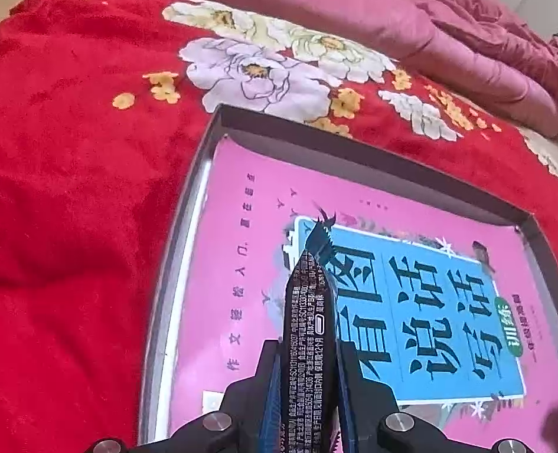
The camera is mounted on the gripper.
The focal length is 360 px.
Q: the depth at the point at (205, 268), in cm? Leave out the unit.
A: 18.1
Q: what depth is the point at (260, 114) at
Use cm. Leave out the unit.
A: 24.1
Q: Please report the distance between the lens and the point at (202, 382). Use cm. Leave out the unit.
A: 14.4
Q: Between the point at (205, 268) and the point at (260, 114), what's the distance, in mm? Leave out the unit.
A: 117
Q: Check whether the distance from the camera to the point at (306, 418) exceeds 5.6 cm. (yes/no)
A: Yes.
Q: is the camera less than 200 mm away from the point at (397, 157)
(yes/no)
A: No.
